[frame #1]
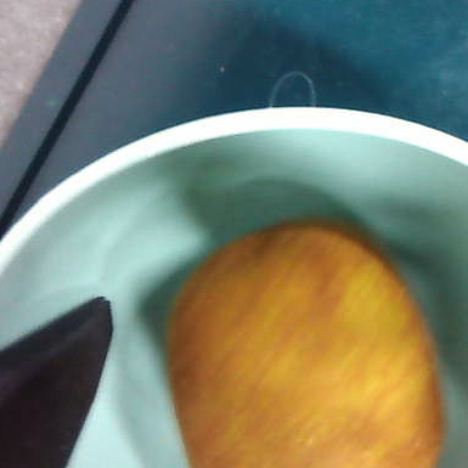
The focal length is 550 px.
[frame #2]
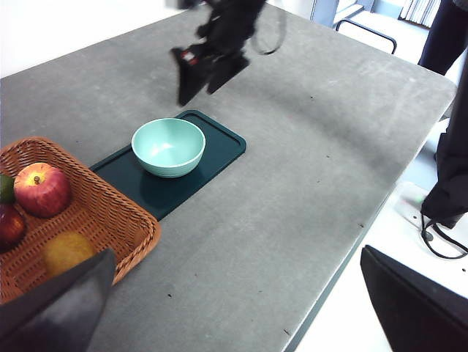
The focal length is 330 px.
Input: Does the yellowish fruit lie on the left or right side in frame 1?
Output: Right
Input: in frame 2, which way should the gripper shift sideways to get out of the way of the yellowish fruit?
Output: Right
